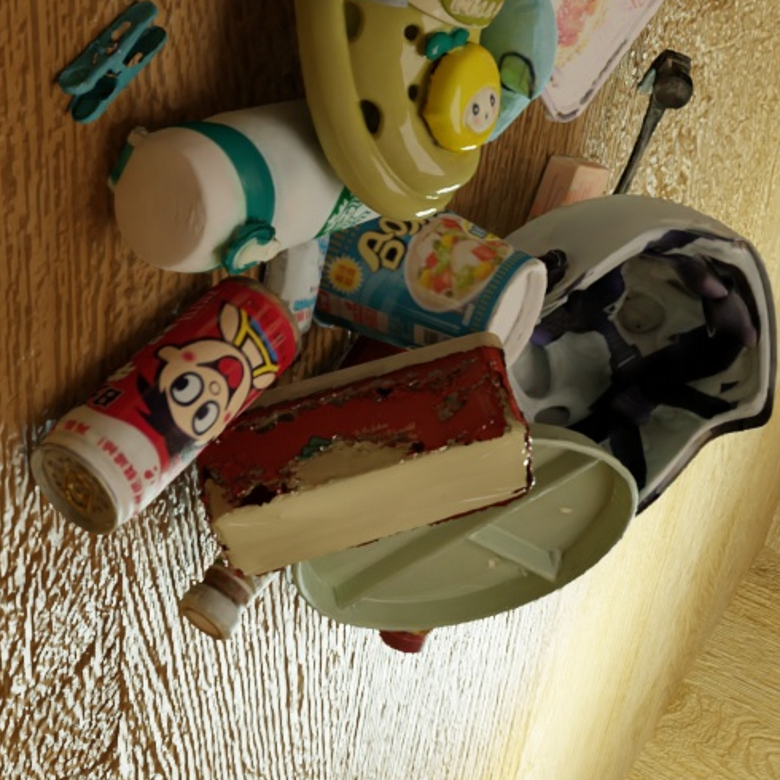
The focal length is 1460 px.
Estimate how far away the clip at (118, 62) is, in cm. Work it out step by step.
Endpoints: (158, 13), (69, 103)
Real span ~ 4.9 cm
Apparent span = sqrt((158 - 69)**2 + (103 - 13)**2) = 127 px
Depth = focal length * real span / apparent span = 1460 * 4.9 / 127 = 56.3 cm
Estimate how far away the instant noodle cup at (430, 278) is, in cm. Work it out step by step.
Endpoints: (323, 263), (545, 297)
Real span ~ 12.5 cm
Apparent span = sqrt((545 - 323)**2 + (297 - 263)**2) = 225 px
Depth = focal length * real span / apparent span = 1460 * 12.5 / 225 = 81.1 cm
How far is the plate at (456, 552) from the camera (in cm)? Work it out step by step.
Endpoints: (336, 621), (616, 460)
Real span ~ 21.0 cm
Apparent span = sqrt((616 - 336)**2 + (621 - 460)**2) = 323 px
Depth = focal length * real span / apparent span = 1460 * 21.0 / 323 = 94.9 cm
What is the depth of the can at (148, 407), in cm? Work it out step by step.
Endpoints: (53, 506), (284, 304)
Real span ~ 14.0 cm
Apparent span = sqrt((284 - 53)**2 + (506 - 304)**2) = 307 px
Depth = focal length * real span / apparent span = 1460 * 14.0 / 307 = 66.6 cm
